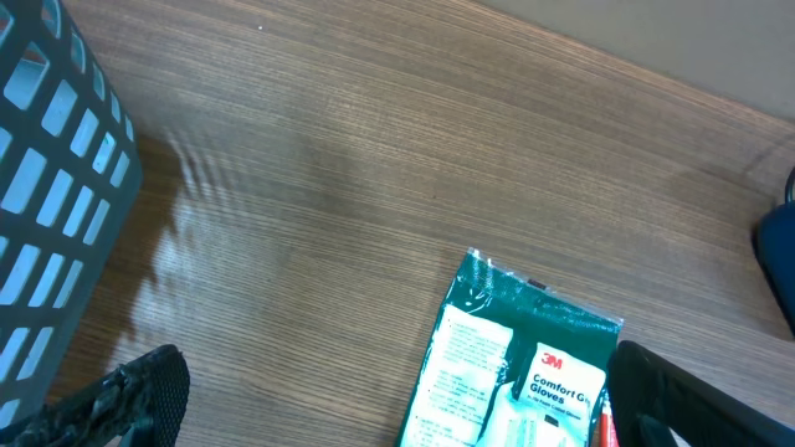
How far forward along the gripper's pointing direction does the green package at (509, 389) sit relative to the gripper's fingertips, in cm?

13.1 centimeters more.

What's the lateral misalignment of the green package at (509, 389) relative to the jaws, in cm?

It's 7.8 centimeters right.

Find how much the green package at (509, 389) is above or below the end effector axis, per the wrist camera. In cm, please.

15.5 centimeters down in the wrist view.

